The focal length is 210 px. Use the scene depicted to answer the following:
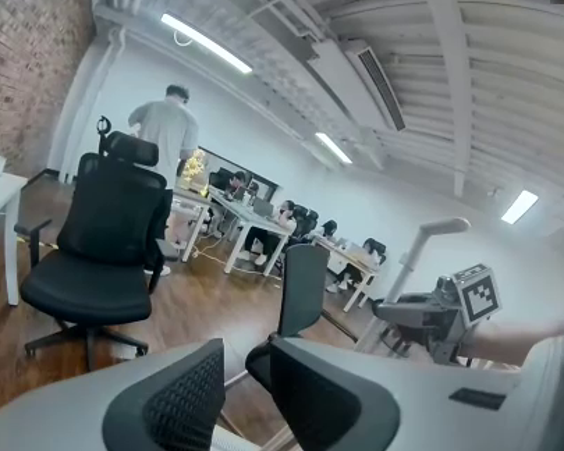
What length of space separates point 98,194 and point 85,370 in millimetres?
927

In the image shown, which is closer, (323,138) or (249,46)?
(249,46)

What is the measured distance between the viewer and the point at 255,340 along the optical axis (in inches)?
63.19

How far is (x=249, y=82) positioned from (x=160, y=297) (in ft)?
11.469

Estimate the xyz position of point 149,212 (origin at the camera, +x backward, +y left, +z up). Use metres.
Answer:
(-1.038, 0.742, 0.079)

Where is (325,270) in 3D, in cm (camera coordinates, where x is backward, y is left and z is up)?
(-119.9, -25.1, -25.8)

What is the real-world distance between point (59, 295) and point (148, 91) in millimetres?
3497

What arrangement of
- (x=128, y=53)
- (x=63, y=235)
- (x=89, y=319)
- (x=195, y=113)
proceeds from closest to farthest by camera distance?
1. (x=89, y=319)
2. (x=63, y=235)
3. (x=128, y=53)
4. (x=195, y=113)

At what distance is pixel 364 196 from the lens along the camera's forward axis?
190.69 inches

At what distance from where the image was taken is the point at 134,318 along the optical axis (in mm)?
615

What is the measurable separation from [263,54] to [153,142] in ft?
8.455

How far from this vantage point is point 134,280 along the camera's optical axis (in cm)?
78.4

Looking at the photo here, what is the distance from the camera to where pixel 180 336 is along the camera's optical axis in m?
1.221

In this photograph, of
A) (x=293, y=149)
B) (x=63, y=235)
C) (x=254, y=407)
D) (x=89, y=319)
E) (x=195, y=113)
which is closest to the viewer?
(x=89, y=319)

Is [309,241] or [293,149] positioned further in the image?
[293,149]

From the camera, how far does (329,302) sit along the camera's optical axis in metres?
3.186

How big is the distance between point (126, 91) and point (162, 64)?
737mm

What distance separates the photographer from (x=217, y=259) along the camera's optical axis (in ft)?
8.779

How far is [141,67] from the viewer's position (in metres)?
2.351

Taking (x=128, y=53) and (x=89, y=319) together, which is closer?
(x=89, y=319)

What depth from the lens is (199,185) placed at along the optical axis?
154.64 inches

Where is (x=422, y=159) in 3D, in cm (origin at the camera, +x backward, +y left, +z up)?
(-389.1, -287.3, 132.4)

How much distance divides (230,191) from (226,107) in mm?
1852
